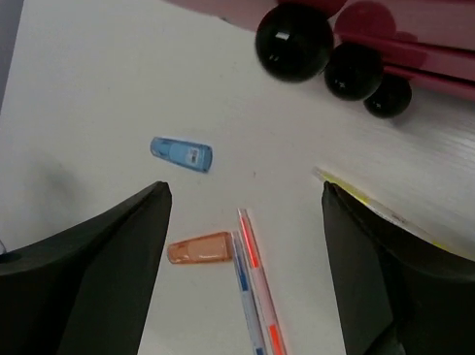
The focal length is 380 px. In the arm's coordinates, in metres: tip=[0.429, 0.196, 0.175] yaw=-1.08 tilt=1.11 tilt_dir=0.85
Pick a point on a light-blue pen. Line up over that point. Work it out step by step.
Light-blue pen: at (253, 318)
Spot straight below the gripper: (380, 191)
Offset right in the picture: about -0.117 m
Offset up in the picture: about -0.112 m
Picture right, in the arm's axes = (cos(yaw), sin(yaw)) = (cos(-1.08), sin(-1.08)) = (0.471, -0.882)
Picture up, in the arm's axes = (-sin(yaw), cos(yaw)) = (0.882, 0.471)
Move = offset right * picture right + offset up * picture up = -0.117 * (0.471, -0.882) + (-0.112) * (0.882, 0.471) = (-0.154, 0.050) m
Target = tip + move = (0.429, 0.196) + (-0.154, 0.050) = (0.275, 0.246) m
Distance to move = sqrt((-0.154)^2 + 0.050^2) = 0.162 m
Lined up to begin with (within 0.02 m)? 0.162 >= 0.02, so no
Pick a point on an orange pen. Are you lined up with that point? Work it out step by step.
Orange pen: at (256, 270)
Spot straight below the gripper: (380, 191)
Offset right in the picture: about -0.110 m
Offset up in the picture: about -0.068 m
Picture right, in the arm's axes = (cos(yaw), sin(yaw)) = (cos(-1.08), sin(-1.08)) = (0.471, -0.882)
Picture up, in the arm's axes = (-sin(yaw), cos(yaw)) = (0.882, 0.471)
Move = offset right * picture right + offset up * picture up = -0.110 * (0.471, -0.882) + (-0.068) * (0.882, 0.471) = (-0.112, 0.065) m
Target = tip + move = (0.429, 0.196) + (-0.112, 0.065) = (0.317, 0.261) m
Distance to move = sqrt((-0.112)^2 + 0.065^2) = 0.129 m
Lined up (within 0.02 m)? 0.129 >= 0.02, so no
